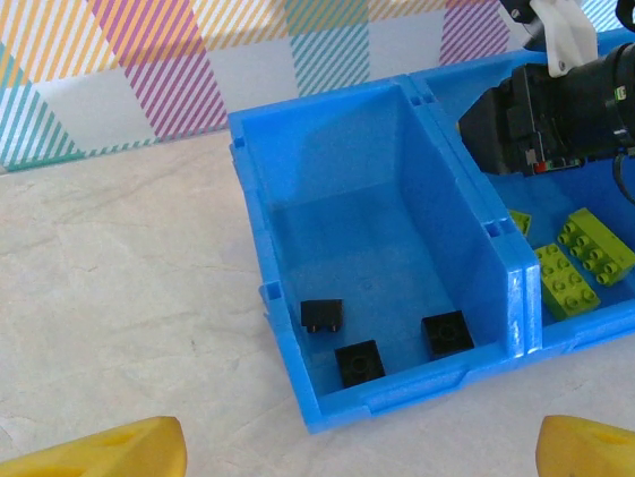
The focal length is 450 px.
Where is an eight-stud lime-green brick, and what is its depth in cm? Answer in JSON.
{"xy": [605, 255], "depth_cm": 36.3}
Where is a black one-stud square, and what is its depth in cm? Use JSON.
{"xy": [358, 359], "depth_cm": 33.1}
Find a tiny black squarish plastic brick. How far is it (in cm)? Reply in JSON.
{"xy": [320, 314], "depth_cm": 34.5}
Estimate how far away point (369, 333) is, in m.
0.363
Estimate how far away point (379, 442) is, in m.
0.322
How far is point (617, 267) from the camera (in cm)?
35.7
